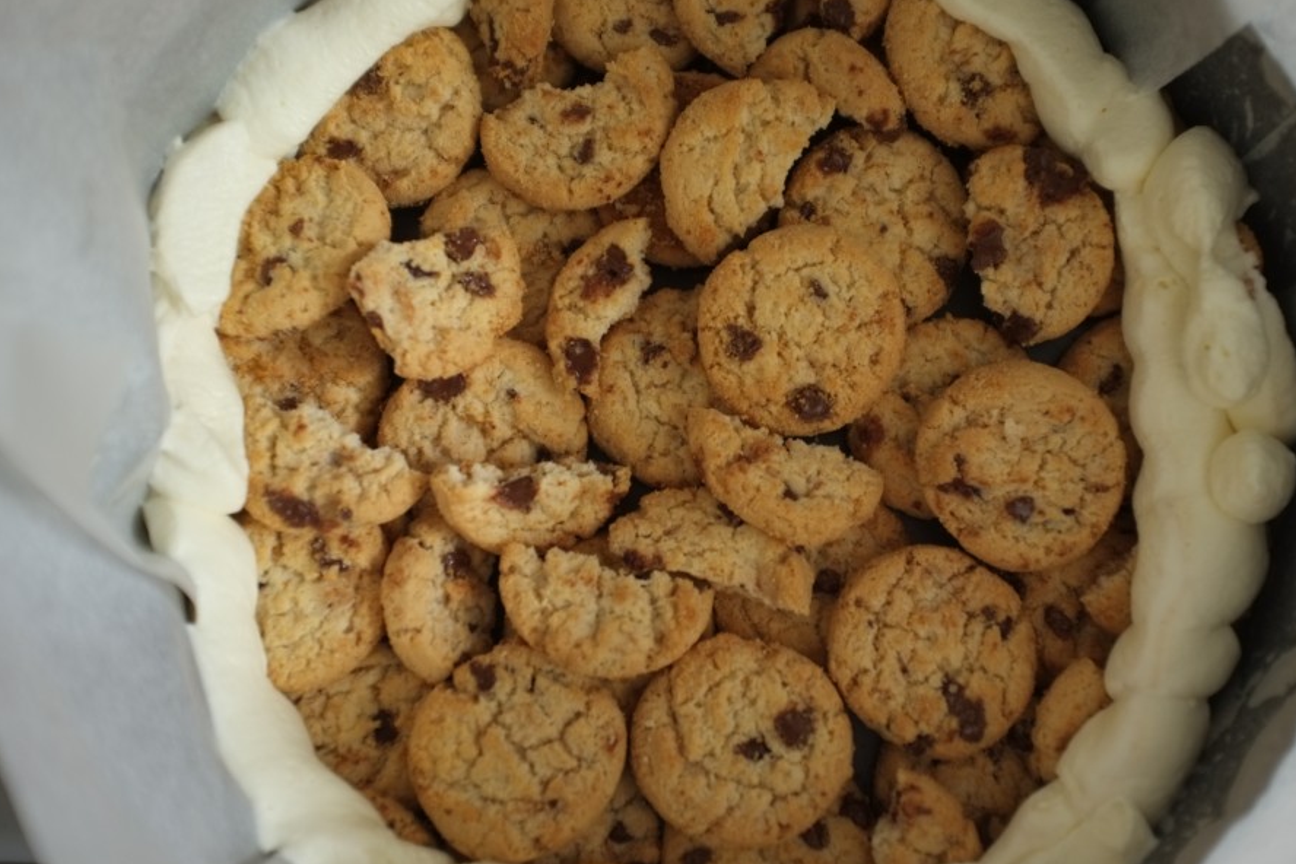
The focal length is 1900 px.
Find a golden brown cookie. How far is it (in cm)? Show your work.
Position in the image: (515, 755)
Edges: (419, 796), (619, 711)
Size in pixels = sqrt((619 - 419)^2 + (796 - 711)^2) = 217 px
Real size: about 4.5 cm
Distance from the camera = focal length * real size / size in pixels = 1900 * 4.5 / 217 = 39.4 cm
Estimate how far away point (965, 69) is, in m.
0.41
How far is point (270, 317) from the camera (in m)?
0.40
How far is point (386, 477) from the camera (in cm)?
39.9
